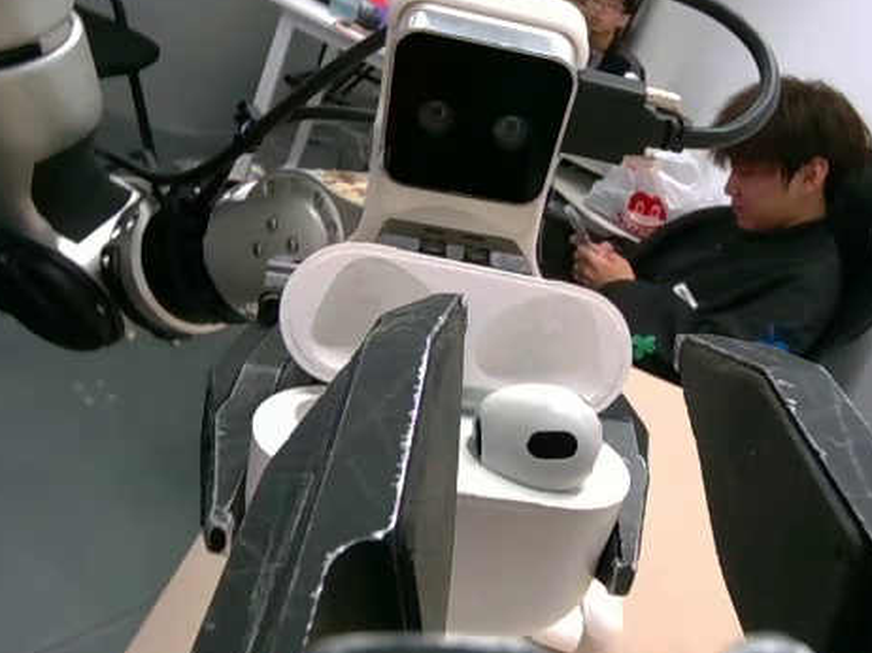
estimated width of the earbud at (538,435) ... 20 mm.
